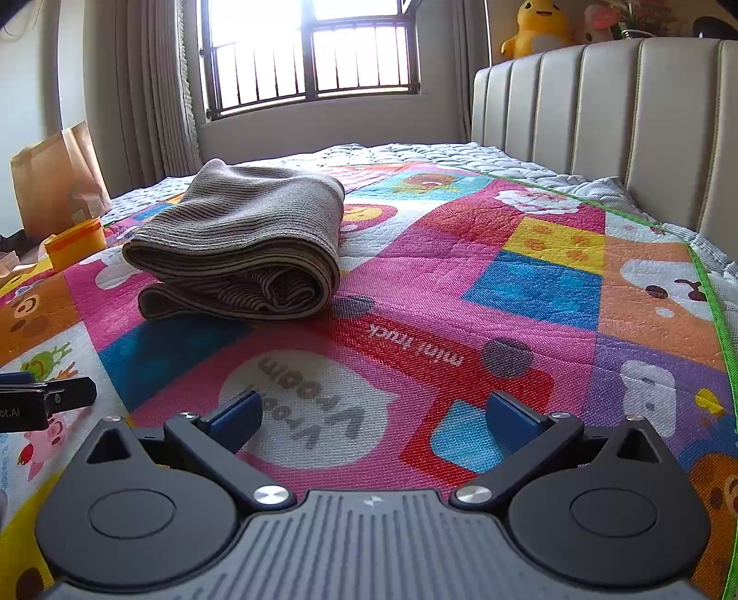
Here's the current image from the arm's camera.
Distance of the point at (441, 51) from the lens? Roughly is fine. Maybe 65 in.
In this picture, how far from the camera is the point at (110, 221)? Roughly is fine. Somewhere near 28 in.
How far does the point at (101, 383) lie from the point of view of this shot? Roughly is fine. Depth: 7 in.
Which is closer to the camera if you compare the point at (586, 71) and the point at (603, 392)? It looks like the point at (603, 392) is nearer.
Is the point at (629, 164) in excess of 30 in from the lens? No
